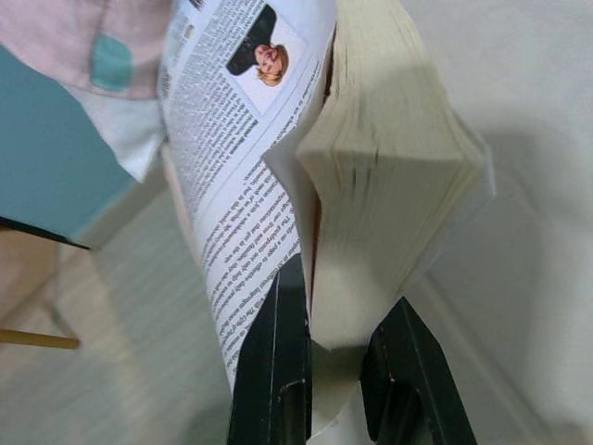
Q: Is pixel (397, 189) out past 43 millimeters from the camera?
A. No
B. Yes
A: B.
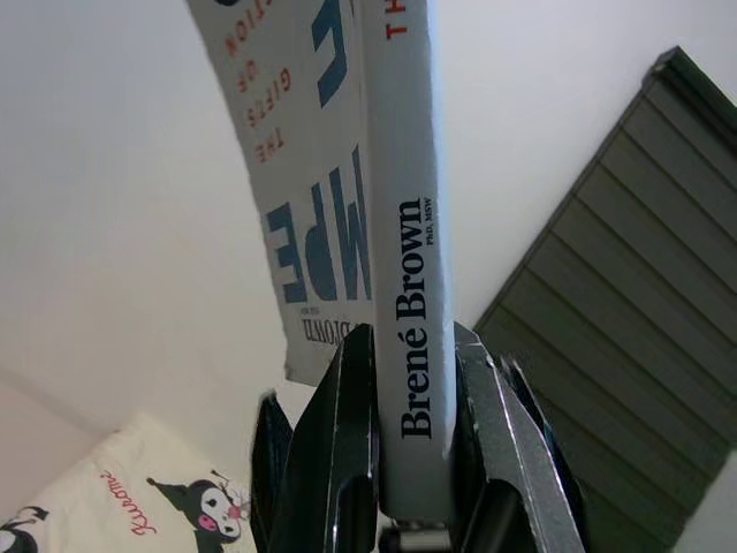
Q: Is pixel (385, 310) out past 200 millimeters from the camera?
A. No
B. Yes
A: A.
